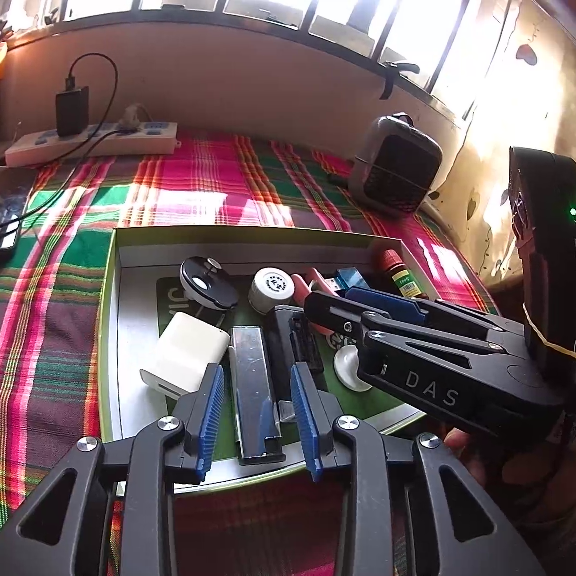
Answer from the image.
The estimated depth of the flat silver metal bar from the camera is 13.5 centimetres.
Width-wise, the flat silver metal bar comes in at 2.0 centimetres.
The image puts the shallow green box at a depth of 12.7 centimetres.
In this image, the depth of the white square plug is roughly 12.9 centimetres.
